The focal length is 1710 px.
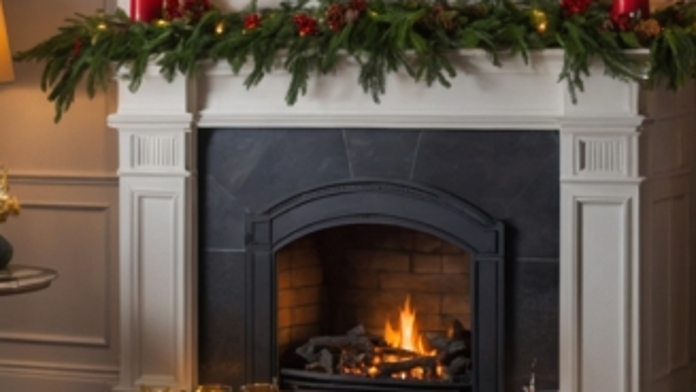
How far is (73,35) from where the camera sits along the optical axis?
17.2 feet

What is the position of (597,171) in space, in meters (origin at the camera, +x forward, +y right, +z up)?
(4.76, 0.69, 0.07)

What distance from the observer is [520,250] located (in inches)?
192

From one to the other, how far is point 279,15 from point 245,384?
112 centimetres

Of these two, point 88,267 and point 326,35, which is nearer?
point 326,35

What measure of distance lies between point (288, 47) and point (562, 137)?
0.84 meters

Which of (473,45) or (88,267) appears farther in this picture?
(88,267)

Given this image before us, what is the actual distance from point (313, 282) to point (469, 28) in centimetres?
104

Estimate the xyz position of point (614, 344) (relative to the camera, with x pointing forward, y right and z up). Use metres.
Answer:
(4.79, 0.74, -0.41)

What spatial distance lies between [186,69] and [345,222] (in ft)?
2.15

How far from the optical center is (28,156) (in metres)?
5.93

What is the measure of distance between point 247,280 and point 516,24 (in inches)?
45.0

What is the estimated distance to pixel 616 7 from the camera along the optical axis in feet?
15.2

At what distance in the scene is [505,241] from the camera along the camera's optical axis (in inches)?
192

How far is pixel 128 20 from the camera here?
5.17 metres

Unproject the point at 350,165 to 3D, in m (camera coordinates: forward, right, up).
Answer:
(5.03, 0.01, 0.09)

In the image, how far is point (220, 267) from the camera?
5210 mm

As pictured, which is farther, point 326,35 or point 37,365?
point 37,365

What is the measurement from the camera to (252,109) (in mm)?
5113

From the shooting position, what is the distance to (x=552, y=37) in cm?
469

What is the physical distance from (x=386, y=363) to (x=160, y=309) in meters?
0.71
